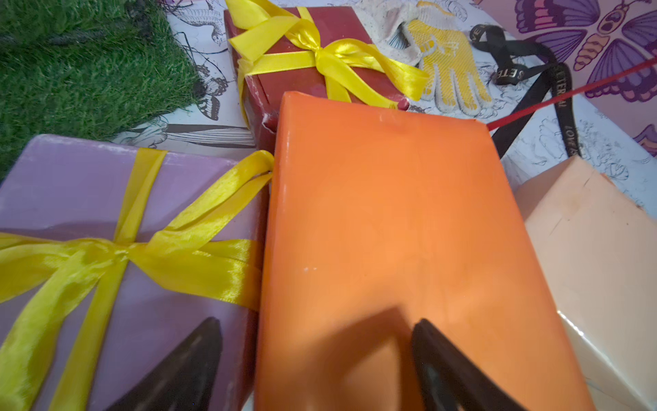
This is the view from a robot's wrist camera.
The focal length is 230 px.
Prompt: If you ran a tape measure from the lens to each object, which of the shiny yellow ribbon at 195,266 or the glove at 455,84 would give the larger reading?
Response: the glove

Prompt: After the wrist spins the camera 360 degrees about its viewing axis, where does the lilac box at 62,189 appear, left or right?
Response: left

